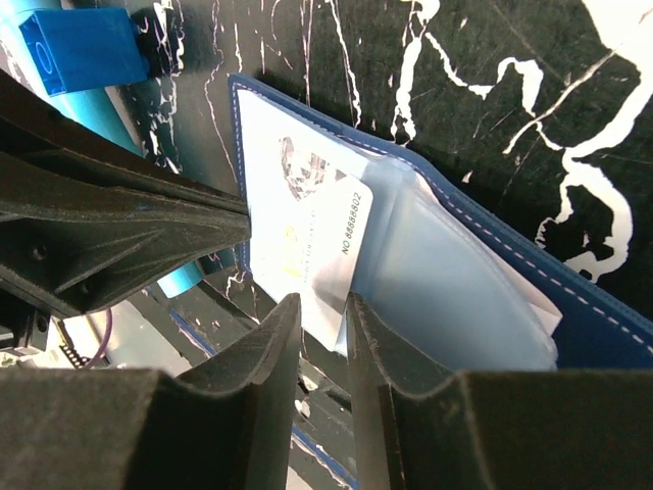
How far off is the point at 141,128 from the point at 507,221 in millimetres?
216

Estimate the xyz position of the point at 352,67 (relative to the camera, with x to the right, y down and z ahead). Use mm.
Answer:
(8, -55, 120)

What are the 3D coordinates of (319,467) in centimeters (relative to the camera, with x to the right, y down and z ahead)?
(-0.5, 14.6, 26.7)

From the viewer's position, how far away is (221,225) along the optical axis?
0.165 m

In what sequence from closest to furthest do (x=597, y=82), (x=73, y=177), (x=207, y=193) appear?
(x=597, y=82) → (x=73, y=177) → (x=207, y=193)

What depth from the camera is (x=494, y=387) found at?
0.033 m

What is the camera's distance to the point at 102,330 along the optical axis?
690mm

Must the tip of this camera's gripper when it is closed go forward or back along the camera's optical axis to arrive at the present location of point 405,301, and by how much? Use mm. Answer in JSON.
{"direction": "back", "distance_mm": 21}

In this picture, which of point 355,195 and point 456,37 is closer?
point 456,37

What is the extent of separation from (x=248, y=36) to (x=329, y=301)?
0.339 ft

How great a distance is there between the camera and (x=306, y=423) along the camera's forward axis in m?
0.261

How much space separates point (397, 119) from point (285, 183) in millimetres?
47

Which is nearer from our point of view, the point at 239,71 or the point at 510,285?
the point at 510,285

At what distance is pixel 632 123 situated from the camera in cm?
8.0

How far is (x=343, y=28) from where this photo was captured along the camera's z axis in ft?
0.383

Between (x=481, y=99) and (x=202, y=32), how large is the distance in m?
0.120

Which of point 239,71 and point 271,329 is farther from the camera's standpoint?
point 239,71

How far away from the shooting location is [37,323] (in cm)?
15.5

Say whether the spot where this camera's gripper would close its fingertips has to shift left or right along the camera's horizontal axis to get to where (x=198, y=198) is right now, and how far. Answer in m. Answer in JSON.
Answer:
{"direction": "left", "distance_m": 0.052}

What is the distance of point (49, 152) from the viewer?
0.447ft

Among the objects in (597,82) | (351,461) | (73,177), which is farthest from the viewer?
(351,461)

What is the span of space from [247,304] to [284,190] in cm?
11.3

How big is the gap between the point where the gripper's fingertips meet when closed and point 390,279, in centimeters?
3.1

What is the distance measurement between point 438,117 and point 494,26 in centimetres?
2.5

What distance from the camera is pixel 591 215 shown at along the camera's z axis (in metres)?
0.092

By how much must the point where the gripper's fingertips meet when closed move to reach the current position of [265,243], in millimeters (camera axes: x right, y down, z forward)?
(-25, -22, 23)

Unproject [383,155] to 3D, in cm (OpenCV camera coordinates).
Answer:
(1.6, -2.7, 11.7)
